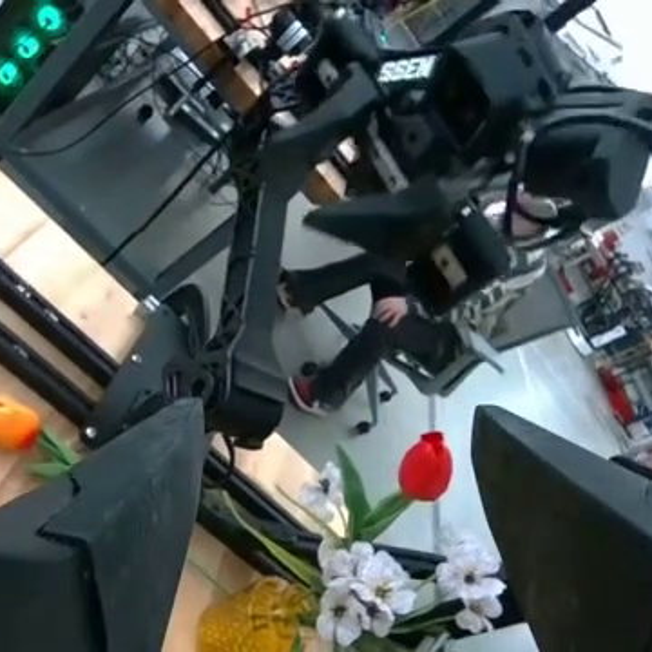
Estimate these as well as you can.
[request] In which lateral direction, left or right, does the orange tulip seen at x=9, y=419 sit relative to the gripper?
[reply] left
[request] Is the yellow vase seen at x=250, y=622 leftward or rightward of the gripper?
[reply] left
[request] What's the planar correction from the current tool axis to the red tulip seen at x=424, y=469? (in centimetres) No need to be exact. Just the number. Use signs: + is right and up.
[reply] [7, -14]
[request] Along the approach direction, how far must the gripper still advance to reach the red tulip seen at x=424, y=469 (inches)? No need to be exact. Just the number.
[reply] 8
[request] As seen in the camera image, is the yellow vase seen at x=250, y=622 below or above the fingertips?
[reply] below
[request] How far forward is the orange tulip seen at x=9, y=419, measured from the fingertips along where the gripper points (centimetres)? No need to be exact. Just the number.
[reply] 30
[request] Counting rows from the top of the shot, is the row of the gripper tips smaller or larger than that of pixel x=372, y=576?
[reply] smaller
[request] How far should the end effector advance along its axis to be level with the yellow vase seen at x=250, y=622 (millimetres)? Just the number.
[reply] 283
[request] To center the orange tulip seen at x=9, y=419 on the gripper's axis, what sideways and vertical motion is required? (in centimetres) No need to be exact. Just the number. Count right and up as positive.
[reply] [-23, -16]
